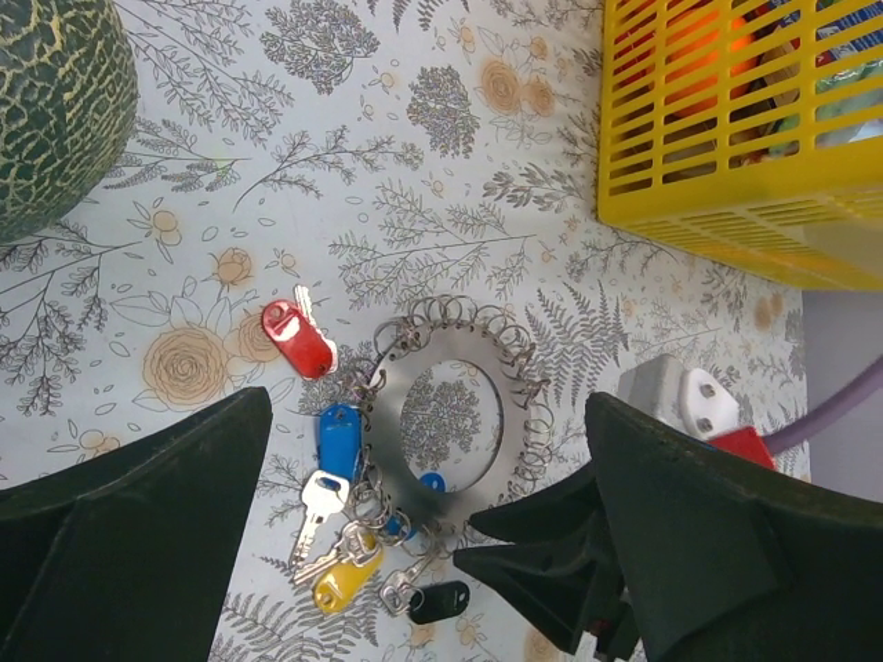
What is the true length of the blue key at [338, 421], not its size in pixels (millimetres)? Roughly 41 millimetres at its longest.
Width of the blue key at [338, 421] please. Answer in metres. I'd put it at 0.023 metres.
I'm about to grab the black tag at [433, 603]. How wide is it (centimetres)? It's about 2.3 centimetres across.
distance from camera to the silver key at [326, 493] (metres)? I'd estimate 0.305 metres.
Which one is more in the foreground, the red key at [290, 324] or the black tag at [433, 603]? The red key is nearer.
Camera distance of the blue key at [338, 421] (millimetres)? Estimated at 303 millimetres.
